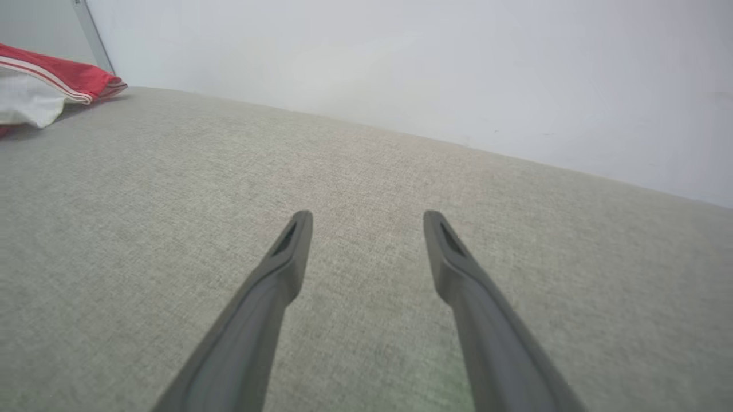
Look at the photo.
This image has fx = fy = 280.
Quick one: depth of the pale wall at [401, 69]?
about 436 mm
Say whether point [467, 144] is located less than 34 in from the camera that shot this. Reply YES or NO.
YES
